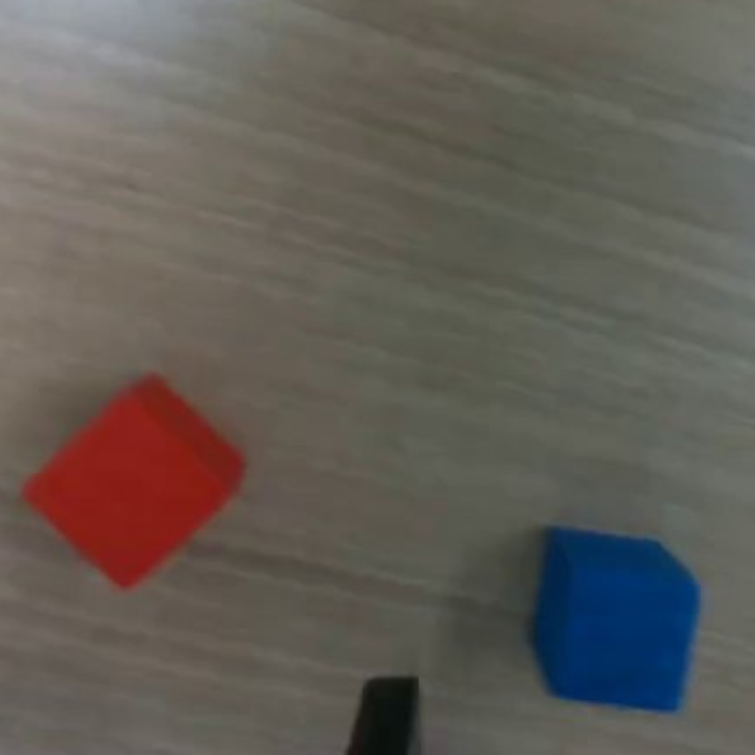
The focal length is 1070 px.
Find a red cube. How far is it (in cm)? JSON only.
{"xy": [148, 472], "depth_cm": 18.6}
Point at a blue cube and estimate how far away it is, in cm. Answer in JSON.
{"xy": [618, 601], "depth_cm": 20.1}
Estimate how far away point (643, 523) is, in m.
0.226
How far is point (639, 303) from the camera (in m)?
0.221
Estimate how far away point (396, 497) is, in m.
0.219
